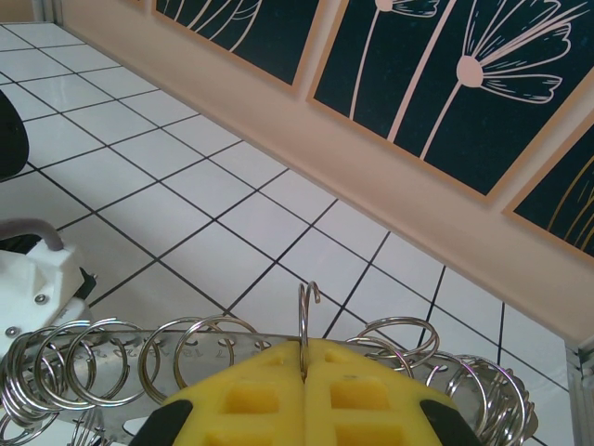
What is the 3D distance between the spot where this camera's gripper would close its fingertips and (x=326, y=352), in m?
0.013

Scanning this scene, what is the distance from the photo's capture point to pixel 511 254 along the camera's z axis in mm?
558

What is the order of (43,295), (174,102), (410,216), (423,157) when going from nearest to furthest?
1. (43,295)
2. (423,157)
3. (410,216)
4. (174,102)

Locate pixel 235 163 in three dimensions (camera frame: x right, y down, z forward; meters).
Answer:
(-0.099, -0.101, 0.590)

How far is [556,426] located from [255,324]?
36.5 cm

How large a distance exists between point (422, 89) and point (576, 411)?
0.457 metres

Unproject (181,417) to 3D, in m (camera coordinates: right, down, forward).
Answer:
(-0.019, 0.031, 0.059)

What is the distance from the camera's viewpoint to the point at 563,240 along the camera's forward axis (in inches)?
20.29

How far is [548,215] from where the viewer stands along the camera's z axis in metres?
0.510

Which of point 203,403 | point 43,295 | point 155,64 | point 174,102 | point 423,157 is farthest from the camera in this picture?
point 155,64

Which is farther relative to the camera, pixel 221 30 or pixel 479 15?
pixel 221 30

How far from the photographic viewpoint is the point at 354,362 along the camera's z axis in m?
0.077

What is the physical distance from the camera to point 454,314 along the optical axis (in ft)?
1.632

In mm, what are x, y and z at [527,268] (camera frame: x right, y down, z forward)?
(354, 63, 556)

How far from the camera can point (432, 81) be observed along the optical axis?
50.4 cm

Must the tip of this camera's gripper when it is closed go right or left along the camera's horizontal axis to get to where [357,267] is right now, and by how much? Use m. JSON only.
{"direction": "right", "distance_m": 0.082}

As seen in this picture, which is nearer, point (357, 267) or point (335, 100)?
point (357, 267)

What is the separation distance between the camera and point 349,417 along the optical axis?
59mm

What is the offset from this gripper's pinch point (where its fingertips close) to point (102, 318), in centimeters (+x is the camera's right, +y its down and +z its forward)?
(-18.4, 5.1, 24.8)

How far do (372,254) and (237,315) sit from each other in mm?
233

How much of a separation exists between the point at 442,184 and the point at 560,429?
13.37 inches

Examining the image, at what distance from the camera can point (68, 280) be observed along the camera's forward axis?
202mm

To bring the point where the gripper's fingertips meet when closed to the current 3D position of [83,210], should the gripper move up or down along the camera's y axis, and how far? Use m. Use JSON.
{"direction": "up", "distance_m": 0.054}

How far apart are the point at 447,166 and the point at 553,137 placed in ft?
0.439

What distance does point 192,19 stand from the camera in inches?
25.21

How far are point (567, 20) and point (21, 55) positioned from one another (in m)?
0.809

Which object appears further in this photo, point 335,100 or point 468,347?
point 335,100
